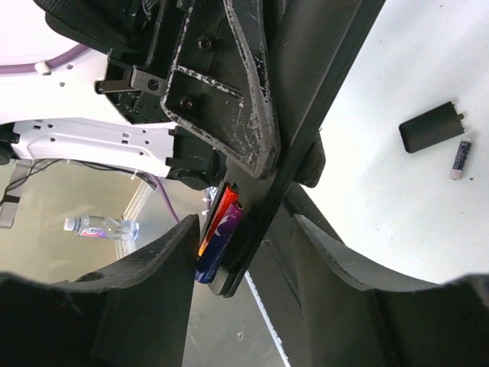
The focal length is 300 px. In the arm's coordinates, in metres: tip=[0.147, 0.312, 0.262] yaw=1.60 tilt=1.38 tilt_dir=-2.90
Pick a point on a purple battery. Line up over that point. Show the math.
Purple battery: at (209, 261)
Going straight down, the gripper lands at: (245, 219)
Gap right in the image ≈ -0.007 m
Gap up in the image ≈ -0.022 m
Image right, in the arm's axes = (cos(yaw), sin(yaw)) = (cos(1.60), sin(1.60)) = (-0.029, 1.000)
Image up, in the arm's axes = (-sin(yaw), cos(yaw)) = (-1.000, -0.029)
Move = gap right · image right + gap up · image up = -0.007 · (-0.029, 1.000) + (-0.022) · (-1.000, -0.029) = (0.022, -0.006) m
New position = tip + move = (0.147, 0.312) + (0.022, -0.006) = (0.169, 0.306) m
Length of the move = √(0.022² + (-0.006)²) = 0.023 m
Lined up to begin with (within 0.02 m)? 0.023 ≥ 0.02, so no
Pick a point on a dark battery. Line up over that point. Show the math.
Dark battery: at (464, 148)
Going straight down, the gripper lands at: (245, 219)
Gap right in the image ≈ 0.061 m
Gap up in the image ≈ 0.103 m
Image right, in the arm's axes = (cos(yaw), sin(yaw)) = (cos(1.60), sin(1.60)) = (-0.029, 1.000)
Image up, in the arm's axes = (-sin(yaw), cos(yaw)) = (-1.000, -0.029)
Move = gap right · image right + gap up · image up = 0.061 · (-0.029, 1.000) + 0.103 · (-1.000, -0.029) = (-0.105, 0.058) m
New position = tip + move = (0.147, 0.312) + (-0.105, 0.058) = (0.042, 0.370) m
Length of the move = √((-0.105)² + 0.058²) = 0.120 m
Lined up to begin with (within 0.02 m)? 0.120 ≥ 0.02, so no
